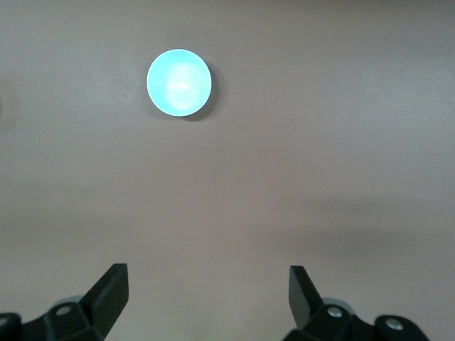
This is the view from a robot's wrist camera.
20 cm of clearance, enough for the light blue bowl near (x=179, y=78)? Yes
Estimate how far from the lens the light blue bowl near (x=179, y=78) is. 53.5 cm or so.
